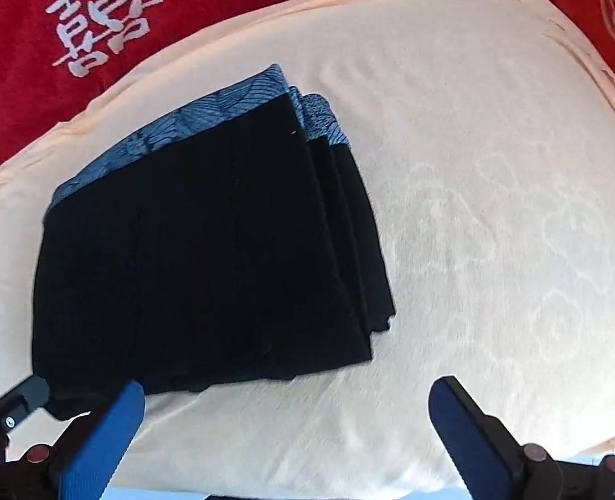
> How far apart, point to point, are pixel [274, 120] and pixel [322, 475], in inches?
~8.9 inches.
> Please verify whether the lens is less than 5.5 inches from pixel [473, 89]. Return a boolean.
False
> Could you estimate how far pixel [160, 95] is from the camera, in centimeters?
~33.3 centimeters.
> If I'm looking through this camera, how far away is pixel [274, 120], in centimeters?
~19.8 centimeters.
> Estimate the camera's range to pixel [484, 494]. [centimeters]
~6.3 centimeters.
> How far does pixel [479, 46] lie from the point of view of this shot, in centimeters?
~25.6 centimeters.
